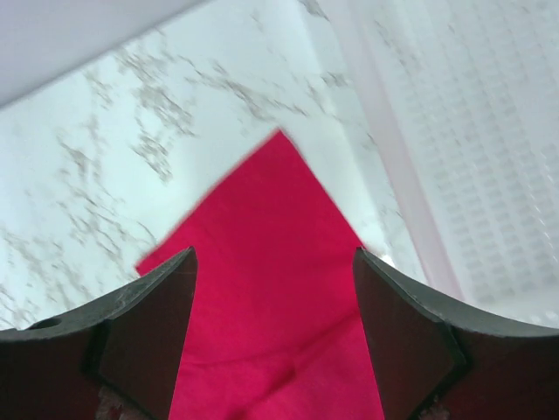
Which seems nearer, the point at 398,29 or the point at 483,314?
the point at 483,314

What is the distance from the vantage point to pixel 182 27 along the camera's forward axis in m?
0.312

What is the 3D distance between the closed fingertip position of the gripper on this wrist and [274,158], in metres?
0.163

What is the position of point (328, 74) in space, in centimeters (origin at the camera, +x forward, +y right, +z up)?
(29.0, 4.3, 11.6)

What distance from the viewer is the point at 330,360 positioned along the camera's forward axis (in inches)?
11.65

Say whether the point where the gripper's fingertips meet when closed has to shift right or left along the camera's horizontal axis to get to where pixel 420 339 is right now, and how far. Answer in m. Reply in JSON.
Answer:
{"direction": "right", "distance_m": 0.036}

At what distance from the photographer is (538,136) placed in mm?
262

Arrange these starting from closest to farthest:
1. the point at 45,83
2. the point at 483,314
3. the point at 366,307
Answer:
1. the point at 483,314
2. the point at 366,307
3. the point at 45,83

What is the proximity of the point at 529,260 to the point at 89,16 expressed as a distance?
1.327ft

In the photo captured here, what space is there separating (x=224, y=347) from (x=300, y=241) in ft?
0.398

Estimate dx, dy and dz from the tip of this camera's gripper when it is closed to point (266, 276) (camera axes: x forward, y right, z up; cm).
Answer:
(15.4, -0.8, -3.7)

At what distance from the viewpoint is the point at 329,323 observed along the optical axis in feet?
0.968

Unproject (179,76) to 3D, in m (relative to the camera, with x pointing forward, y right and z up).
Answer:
(0.314, -0.091, 0.124)

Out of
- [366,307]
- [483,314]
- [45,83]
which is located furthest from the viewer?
[45,83]

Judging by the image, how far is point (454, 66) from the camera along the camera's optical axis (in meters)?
0.271

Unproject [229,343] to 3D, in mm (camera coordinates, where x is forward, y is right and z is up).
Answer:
(312, -44, -121)

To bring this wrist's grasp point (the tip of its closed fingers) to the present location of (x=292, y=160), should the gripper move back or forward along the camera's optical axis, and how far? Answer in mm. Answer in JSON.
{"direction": "forward", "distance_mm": 147}

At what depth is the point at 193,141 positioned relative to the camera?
12.37 inches

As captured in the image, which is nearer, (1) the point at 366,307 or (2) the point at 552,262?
(1) the point at 366,307

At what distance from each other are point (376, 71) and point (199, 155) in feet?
0.559

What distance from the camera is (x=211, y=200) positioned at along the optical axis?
1.019 ft

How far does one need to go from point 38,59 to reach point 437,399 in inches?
15.04

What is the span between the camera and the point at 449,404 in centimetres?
6.9

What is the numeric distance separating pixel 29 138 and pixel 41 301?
0.168m

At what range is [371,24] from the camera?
282mm

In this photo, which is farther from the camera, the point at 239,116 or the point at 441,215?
the point at 239,116

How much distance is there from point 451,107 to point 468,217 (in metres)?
0.090
